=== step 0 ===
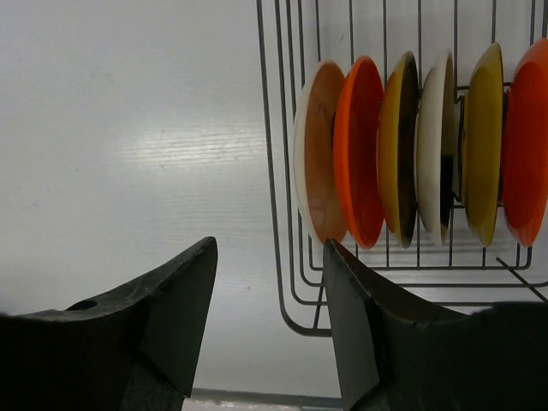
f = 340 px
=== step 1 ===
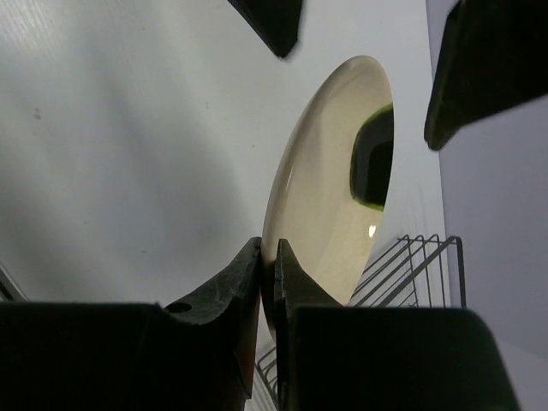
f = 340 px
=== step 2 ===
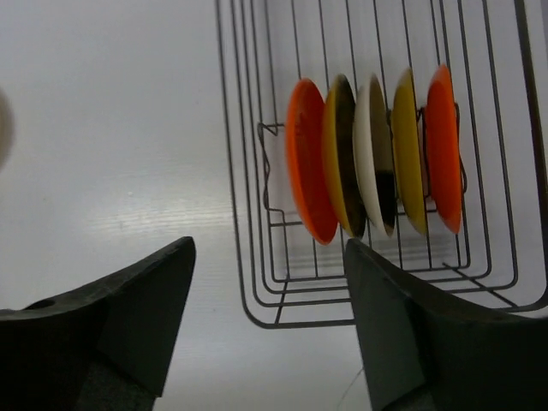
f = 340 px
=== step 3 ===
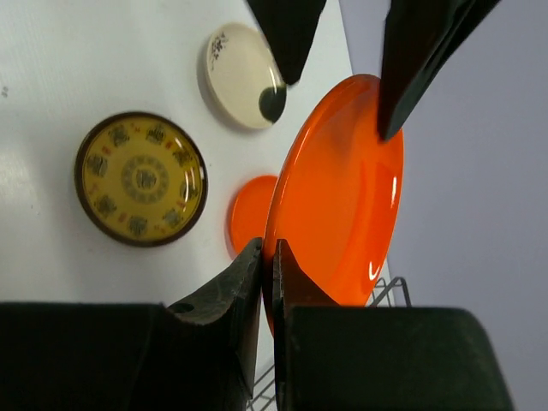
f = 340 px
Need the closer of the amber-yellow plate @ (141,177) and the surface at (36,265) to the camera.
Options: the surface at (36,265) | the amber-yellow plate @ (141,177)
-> the surface at (36,265)
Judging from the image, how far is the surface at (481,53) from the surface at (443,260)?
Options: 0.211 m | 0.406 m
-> 0.406 m
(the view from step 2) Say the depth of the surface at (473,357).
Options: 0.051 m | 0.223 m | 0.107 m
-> 0.051 m
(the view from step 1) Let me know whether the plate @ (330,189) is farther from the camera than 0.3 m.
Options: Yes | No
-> No
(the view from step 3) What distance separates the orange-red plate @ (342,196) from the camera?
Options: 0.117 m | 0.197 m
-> 0.197 m
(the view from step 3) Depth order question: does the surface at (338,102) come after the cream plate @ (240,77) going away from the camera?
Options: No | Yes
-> No
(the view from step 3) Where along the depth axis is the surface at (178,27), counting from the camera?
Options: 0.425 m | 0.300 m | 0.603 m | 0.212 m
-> 0.425 m
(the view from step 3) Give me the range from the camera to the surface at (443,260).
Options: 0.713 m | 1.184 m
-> 0.713 m
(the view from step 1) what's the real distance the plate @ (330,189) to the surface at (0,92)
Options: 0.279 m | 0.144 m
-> 0.279 m
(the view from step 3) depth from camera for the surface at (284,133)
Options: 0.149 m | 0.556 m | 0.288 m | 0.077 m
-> 0.556 m
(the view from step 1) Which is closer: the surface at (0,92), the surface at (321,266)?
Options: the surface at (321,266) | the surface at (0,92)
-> the surface at (321,266)
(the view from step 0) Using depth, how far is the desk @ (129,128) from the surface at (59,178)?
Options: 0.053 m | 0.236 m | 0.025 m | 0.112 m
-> 0.112 m
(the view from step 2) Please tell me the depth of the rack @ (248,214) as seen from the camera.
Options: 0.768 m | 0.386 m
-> 0.386 m
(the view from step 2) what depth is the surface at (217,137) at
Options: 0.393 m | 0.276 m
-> 0.393 m
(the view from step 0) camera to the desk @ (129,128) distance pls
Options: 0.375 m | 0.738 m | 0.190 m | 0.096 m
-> 0.375 m
